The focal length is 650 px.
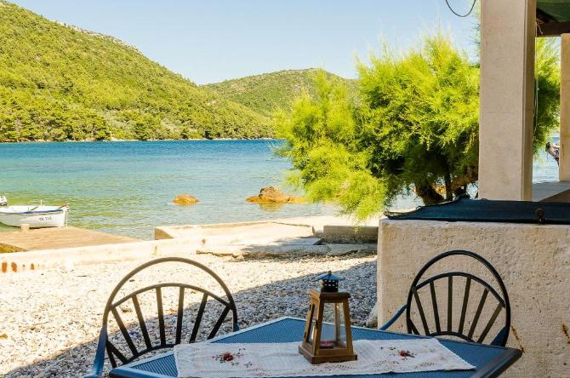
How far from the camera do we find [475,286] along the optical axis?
108 inches

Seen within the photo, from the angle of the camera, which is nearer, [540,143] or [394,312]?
[394,312]

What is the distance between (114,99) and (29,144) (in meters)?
10.7

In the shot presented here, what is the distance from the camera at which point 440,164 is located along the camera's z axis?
836cm

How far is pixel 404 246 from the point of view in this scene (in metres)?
2.80

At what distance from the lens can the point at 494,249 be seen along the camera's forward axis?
265 cm

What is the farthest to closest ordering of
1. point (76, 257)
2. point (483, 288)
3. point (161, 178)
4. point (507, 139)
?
point (161, 178) → point (76, 257) → point (507, 139) → point (483, 288)

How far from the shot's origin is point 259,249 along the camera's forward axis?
858 centimetres

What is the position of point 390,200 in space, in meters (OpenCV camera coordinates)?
(1.45, 0.16, 8.89)

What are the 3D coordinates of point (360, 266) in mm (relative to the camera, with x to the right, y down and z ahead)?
(847, 874, 7325)

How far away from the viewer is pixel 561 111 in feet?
21.7

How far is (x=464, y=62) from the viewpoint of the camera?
808 cm

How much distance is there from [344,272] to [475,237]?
13.9 ft

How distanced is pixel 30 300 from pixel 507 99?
13.6ft

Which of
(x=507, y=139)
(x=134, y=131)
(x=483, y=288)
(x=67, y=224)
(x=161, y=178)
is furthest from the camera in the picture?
(x=134, y=131)

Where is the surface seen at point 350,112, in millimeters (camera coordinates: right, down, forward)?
(868, -1014, 8667)

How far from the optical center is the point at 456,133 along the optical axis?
775 centimetres

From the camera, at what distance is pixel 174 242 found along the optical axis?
896 cm

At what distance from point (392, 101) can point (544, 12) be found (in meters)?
2.58

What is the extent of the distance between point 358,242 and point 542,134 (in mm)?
2957

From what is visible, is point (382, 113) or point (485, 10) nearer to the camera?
point (485, 10)

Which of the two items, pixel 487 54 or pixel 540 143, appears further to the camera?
pixel 540 143

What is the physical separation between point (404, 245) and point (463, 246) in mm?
250
